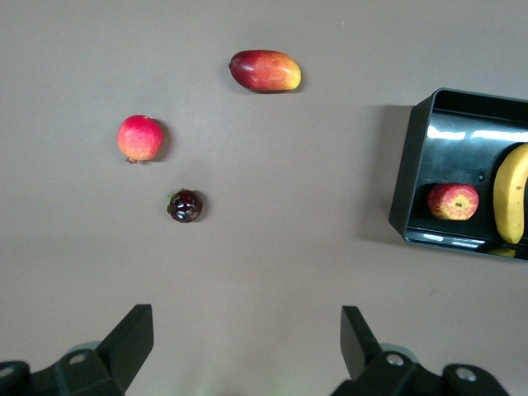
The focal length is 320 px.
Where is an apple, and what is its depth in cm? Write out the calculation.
Location: (453, 201)
Edges: (452, 219), (454, 184)
Apparent size = √((454 - 452)² + (219 - 184)²) = 35 px
Physical size ≈ 5.9 cm
Depth = focal length × physical size / apparent size = 320 × 5.9 / 35 = 53.9 cm
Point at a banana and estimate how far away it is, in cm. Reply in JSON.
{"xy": [513, 194], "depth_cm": 53.9}
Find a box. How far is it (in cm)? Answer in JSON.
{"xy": [407, 181], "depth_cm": 52.9}
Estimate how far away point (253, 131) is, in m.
0.592
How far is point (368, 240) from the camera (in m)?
0.611
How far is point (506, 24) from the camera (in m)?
0.542
